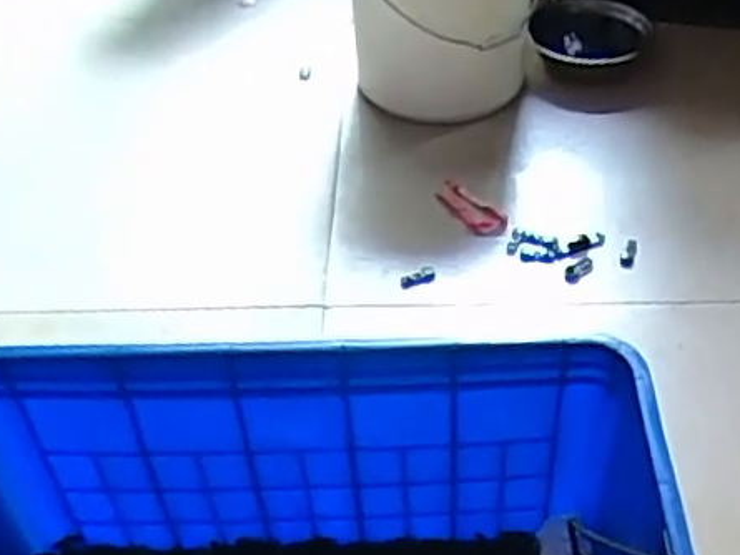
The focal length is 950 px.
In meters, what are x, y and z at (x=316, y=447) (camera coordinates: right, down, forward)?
(-0.047, 0.157, 0.879)

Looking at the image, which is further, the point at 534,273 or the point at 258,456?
the point at 534,273

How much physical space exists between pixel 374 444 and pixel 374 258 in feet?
1.766

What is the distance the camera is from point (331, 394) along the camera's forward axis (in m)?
0.833

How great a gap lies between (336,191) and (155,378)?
0.689 m

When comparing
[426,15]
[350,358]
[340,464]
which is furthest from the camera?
[426,15]

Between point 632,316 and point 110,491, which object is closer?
point 110,491

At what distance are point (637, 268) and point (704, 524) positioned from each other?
1.387ft

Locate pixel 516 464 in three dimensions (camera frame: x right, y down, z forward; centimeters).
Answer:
(14.1, 18.0, 90.2)

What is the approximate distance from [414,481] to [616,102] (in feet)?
3.090

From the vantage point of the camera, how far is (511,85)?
1.602 m

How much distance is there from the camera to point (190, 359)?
82.2 cm

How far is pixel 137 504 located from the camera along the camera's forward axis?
37.80 inches

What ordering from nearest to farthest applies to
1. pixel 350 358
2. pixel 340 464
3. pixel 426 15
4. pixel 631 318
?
pixel 350 358
pixel 340 464
pixel 631 318
pixel 426 15

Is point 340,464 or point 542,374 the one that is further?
point 340,464

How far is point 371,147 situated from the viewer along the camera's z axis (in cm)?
159.1

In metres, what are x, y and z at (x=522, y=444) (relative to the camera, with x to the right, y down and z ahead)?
(0.145, 0.157, 0.881)

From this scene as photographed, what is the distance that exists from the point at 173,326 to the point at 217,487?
0.448m

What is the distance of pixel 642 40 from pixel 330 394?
109.3 centimetres

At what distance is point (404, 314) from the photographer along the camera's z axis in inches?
51.47

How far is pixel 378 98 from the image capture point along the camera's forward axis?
171.6cm

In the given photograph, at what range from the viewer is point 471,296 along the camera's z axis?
4.288ft

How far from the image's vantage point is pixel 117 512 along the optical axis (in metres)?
0.971
